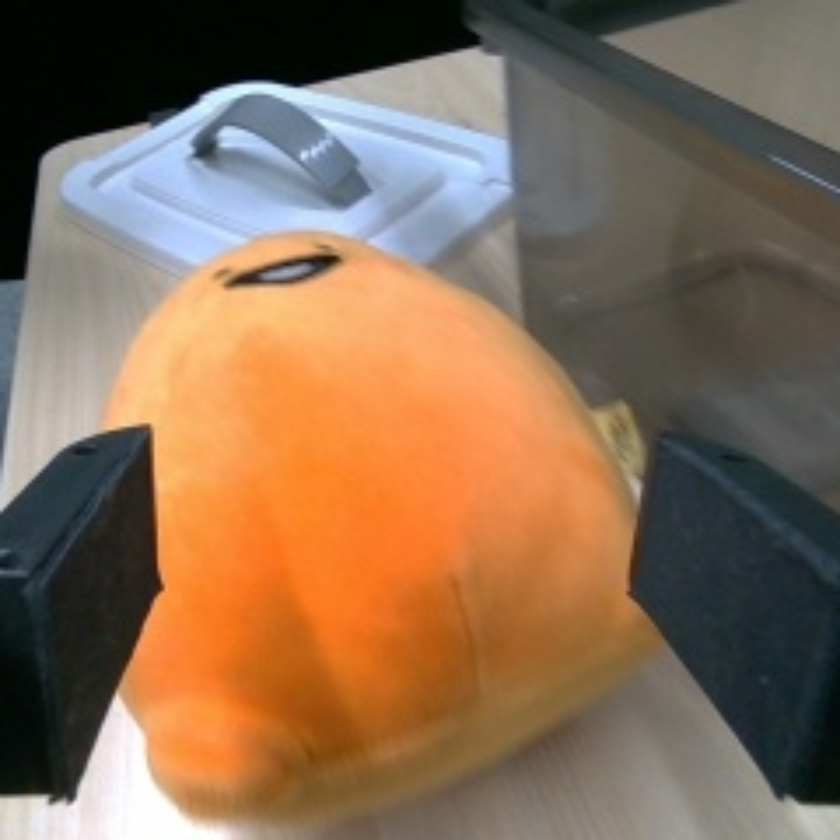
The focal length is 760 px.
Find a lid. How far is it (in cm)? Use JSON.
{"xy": [344, 166], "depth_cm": 37.3}
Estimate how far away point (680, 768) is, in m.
0.183
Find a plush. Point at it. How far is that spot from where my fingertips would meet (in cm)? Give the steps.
Where the fingertips would meet: at (381, 464), depth ≈ 11.2 cm
Plush: at (397, 621), depth ≈ 13.2 cm
Ahead = object depth - fingertip depth = 13.2 - 11.2 = 2.0 cm
Right of the fingertips ≈ 0.4 cm
Down from the fingertips ≈ 2.8 cm
Total distance = sqrt(ahead^2 + right^2 + down^2) = sqrt(2.0^2 + 0.4^2 + 2.8^2) = 3.5 cm
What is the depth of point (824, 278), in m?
0.140
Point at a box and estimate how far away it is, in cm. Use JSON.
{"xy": [810, 309], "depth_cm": 14.7}
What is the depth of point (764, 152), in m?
0.134
